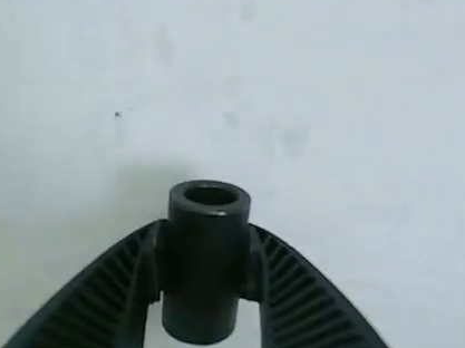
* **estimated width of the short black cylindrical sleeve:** 22 millimeters
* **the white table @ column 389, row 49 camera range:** 148 millimeters
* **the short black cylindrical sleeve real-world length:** 42 millimeters
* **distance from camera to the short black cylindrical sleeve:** 123 millimeters
